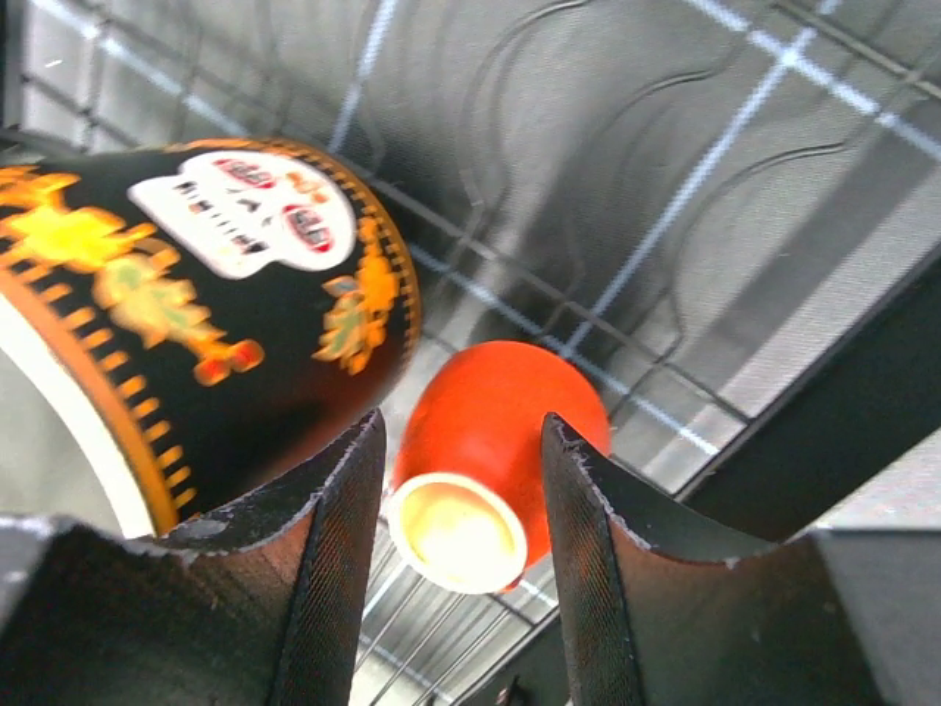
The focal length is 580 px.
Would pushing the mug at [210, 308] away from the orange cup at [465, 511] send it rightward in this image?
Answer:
No.
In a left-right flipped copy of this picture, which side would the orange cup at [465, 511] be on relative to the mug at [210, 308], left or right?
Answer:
Left.
